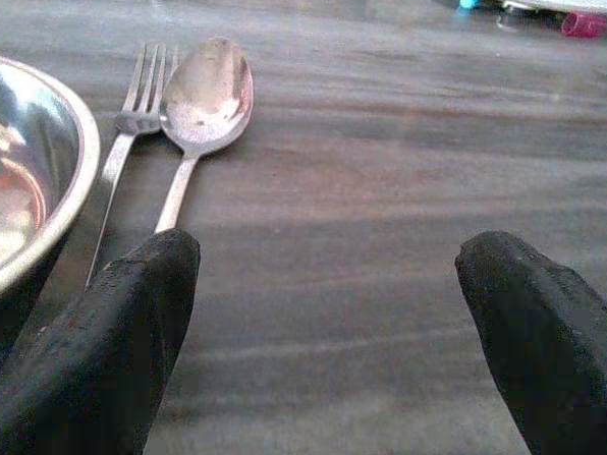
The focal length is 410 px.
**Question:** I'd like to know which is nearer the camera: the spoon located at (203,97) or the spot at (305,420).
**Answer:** The spot at (305,420).

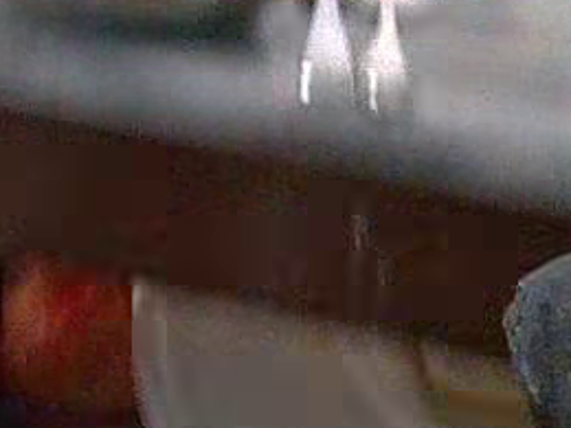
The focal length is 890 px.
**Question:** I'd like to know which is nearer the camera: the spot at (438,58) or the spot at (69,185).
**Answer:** The spot at (69,185).

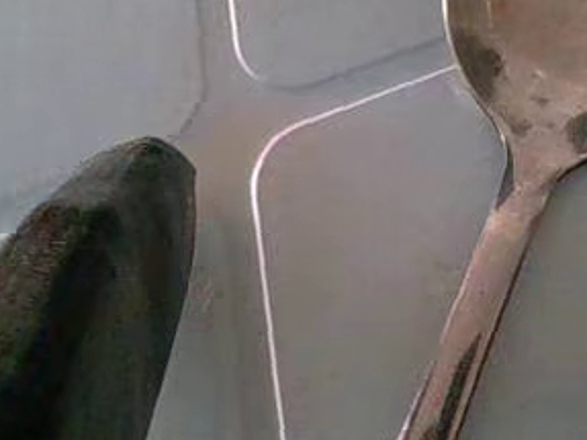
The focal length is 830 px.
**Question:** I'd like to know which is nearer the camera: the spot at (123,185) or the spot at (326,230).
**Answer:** The spot at (123,185).

